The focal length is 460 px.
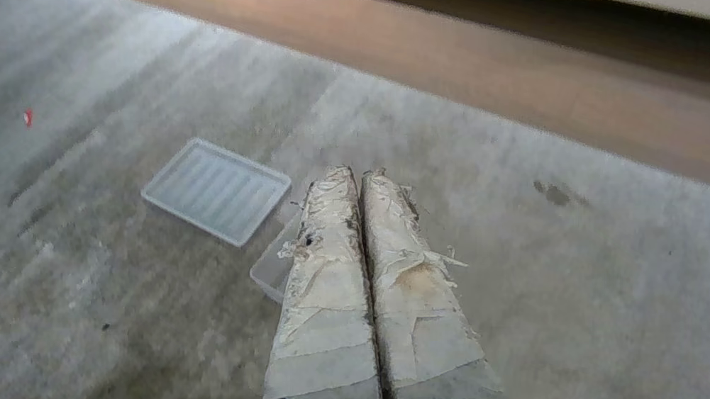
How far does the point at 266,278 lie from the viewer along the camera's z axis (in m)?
0.792

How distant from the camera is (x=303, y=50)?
3.949 feet

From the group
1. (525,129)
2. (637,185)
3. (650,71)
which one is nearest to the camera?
(637,185)

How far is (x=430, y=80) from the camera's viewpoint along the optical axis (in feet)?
3.656

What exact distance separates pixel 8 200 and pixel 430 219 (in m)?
0.889

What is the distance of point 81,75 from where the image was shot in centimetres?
117.5

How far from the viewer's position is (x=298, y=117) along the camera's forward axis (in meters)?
1.047

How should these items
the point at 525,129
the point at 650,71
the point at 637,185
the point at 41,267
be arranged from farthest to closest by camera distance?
the point at 650,71, the point at 525,129, the point at 637,185, the point at 41,267

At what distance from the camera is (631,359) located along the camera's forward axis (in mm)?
718

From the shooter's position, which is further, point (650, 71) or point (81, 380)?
point (650, 71)

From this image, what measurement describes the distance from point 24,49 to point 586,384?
1.585 metres

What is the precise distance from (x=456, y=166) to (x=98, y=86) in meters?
0.921

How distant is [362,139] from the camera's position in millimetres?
997

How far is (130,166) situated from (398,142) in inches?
23.06

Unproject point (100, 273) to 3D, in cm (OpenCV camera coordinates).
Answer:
(-47.8, 13.9, 81.3)

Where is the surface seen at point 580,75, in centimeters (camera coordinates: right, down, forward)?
(51.9, -28.7, 111.0)

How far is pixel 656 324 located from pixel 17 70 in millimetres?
1585

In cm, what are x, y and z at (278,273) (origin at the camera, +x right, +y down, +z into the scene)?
(-13.7, 13.1, 79.0)

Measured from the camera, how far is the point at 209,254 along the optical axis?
0.832m

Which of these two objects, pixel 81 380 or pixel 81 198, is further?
pixel 81 198

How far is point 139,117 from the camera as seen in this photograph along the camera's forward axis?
106.4 centimetres

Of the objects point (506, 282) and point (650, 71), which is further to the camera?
point (650, 71)

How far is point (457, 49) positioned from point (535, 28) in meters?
0.218
